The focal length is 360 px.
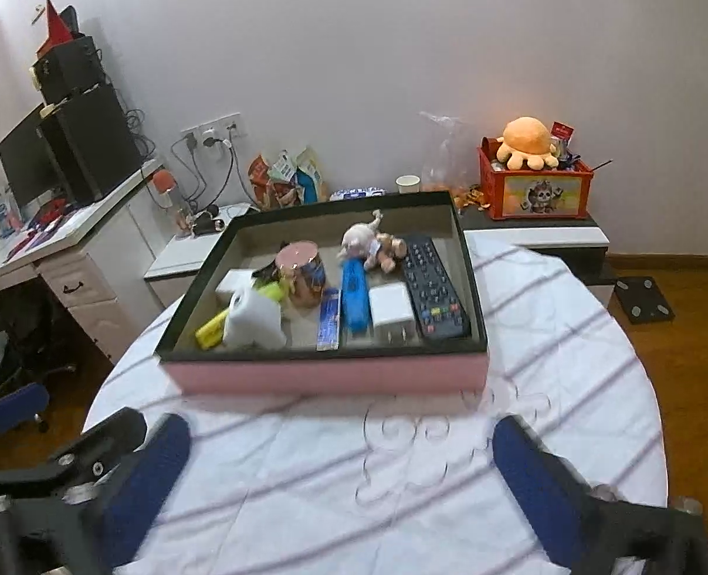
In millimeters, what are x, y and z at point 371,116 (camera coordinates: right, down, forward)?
(58, -549, 1072)

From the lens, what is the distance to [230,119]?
1.11 metres

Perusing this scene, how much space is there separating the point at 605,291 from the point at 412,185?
27.57 inches

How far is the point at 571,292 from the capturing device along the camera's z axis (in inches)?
12.73

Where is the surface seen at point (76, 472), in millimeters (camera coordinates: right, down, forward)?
(-95, 61, 84)

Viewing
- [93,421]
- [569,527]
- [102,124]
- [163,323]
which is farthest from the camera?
[102,124]

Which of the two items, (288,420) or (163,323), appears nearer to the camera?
(288,420)

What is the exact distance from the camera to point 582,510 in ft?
0.19

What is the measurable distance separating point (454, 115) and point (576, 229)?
51.1 centimetres

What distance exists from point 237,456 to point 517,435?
23.7 cm

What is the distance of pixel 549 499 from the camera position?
0.07 metres

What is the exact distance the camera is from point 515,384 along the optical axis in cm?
26.3

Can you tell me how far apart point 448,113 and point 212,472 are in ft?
3.71

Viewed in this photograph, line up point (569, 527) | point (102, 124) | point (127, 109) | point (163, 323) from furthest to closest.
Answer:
point (127, 109)
point (102, 124)
point (163, 323)
point (569, 527)

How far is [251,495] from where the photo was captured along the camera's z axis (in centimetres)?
23.0

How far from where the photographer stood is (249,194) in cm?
129.3

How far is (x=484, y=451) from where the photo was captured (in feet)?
0.75

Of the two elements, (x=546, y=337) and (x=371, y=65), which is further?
(x=371, y=65)

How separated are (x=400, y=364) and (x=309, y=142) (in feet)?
3.50

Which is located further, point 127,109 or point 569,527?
point 127,109

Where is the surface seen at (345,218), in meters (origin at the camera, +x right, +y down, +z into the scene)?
(-0.010, -0.086, 0.443)

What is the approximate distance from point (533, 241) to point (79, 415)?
6.225 feet

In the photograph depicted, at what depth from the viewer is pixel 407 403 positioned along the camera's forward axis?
0.895ft
